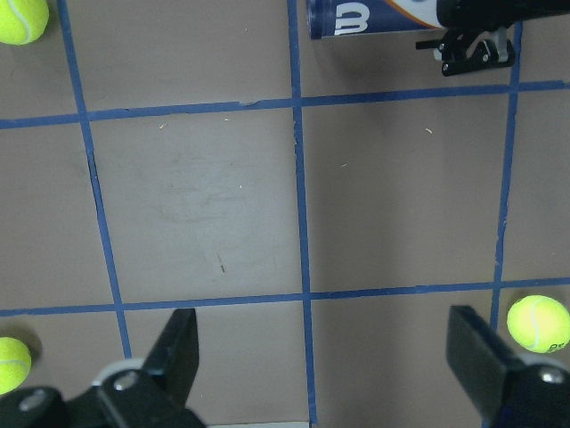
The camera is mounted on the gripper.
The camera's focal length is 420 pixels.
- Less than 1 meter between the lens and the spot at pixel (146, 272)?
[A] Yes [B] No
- A
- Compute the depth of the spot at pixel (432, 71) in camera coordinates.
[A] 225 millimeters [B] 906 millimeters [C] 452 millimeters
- C
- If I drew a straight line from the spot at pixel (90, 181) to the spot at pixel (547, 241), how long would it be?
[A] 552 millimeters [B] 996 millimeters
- A
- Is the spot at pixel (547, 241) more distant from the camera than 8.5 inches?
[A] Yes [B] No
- A
